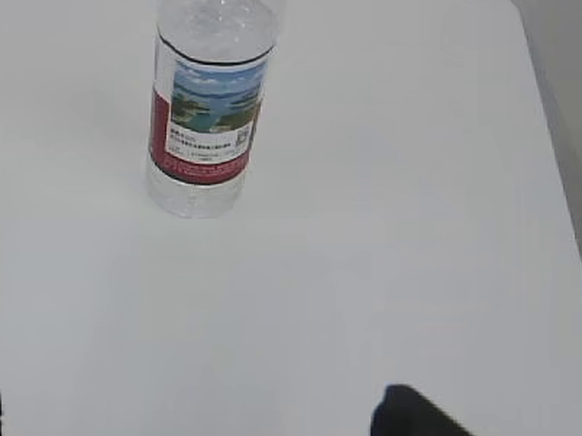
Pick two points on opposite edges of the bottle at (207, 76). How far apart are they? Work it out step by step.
Real size ~ 5.7 cm
Edge pixels: (155, 70), (264, 84)
Size in the image = sqrt((264 - 155)**2 + (84 - 70)**2) = 110 px
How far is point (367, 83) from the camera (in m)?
0.54
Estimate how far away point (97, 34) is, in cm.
53.7
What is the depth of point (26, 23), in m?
0.53
